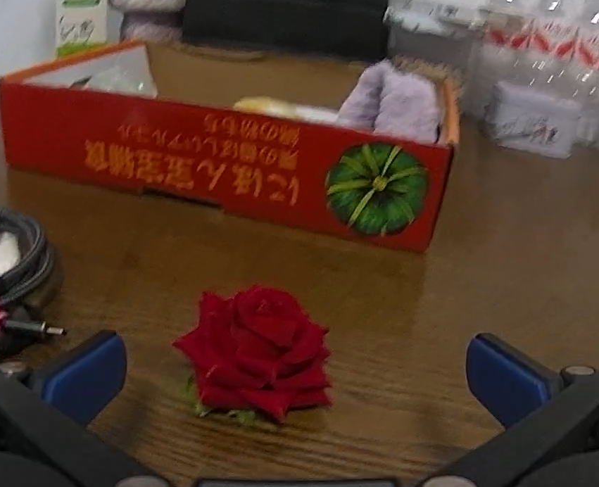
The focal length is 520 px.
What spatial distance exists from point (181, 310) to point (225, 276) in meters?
0.037

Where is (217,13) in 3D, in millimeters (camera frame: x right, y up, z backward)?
(-104, 290, -611)

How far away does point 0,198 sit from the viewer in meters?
0.322

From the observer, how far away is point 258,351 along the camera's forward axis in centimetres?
18.1

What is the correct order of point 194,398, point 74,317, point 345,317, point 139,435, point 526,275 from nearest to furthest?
point 139,435 < point 194,398 < point 74,317 < point 345,317 < point 526,275

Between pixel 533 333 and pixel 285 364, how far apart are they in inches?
5.83

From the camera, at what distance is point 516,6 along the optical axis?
59.4cm

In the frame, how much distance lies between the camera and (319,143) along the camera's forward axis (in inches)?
11.63

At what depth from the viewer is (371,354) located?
23.1 cm

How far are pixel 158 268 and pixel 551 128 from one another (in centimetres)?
47.9

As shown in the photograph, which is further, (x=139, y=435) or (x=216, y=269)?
(x=216, y=269)

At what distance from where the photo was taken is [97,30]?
2.060ft

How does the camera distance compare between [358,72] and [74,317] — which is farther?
[358,72]

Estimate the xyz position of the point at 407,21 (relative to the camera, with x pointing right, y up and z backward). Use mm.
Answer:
(125, 254, -555)

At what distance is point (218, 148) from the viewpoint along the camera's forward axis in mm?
314

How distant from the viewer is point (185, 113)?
0.306 m

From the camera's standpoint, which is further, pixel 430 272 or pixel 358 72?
pixel 358 72

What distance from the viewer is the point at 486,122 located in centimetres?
59.2

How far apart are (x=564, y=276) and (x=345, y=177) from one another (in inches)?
6.21

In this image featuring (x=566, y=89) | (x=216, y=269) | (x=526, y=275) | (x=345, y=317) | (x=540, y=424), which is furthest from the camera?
(x=566, y=89)

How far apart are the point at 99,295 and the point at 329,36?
1.493 feet

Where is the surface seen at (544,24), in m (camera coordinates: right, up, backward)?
(0.313, 0.274, -0.571)

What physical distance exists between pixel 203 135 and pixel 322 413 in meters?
0.187
